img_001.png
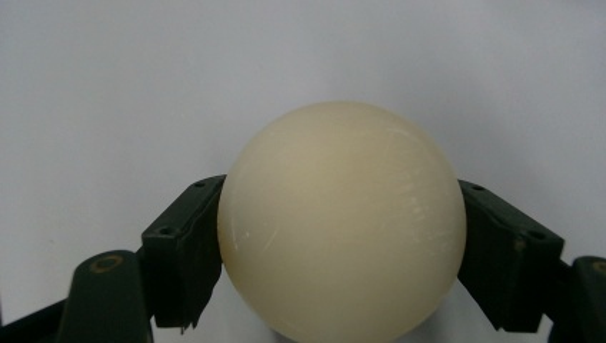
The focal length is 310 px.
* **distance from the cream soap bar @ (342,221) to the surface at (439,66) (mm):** 96
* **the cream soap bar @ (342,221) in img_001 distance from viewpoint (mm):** 63
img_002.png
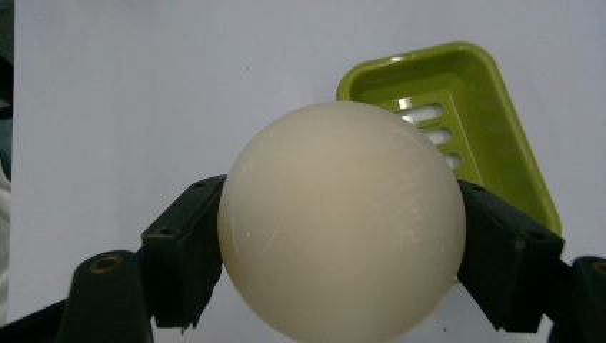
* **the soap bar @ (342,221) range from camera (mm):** 71
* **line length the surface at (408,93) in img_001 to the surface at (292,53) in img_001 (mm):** 50
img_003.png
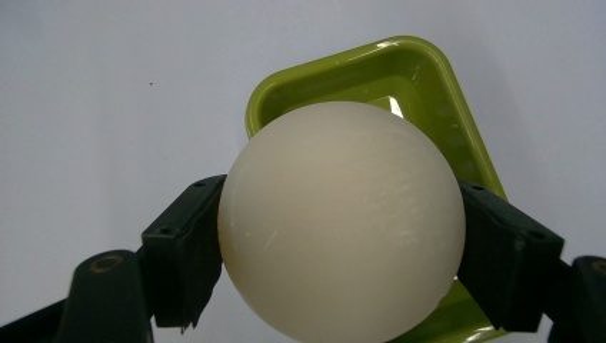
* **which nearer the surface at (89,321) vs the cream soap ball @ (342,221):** surface at (89,321)
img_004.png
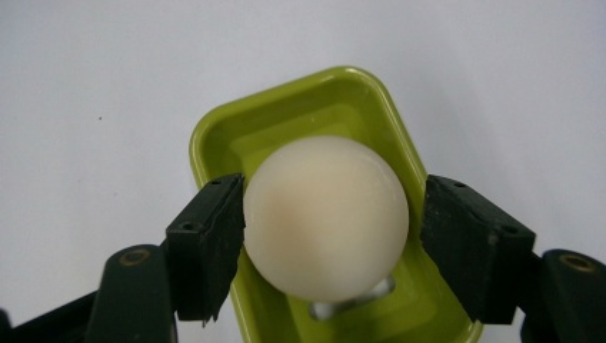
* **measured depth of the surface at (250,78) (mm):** 180
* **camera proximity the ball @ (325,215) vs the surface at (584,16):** ball @ (325,215)
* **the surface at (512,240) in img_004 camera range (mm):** 64
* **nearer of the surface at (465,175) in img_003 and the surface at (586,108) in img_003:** surface at (465,175) in img_003
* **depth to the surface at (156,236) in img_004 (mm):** 160
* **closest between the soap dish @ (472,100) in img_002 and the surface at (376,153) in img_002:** surface at (376,153) in img_002
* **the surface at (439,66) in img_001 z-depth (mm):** 126
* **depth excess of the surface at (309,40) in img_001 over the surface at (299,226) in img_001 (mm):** 67
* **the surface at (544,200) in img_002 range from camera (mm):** 157
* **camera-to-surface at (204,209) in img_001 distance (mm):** 73
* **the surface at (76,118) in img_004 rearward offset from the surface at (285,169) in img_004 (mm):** 57
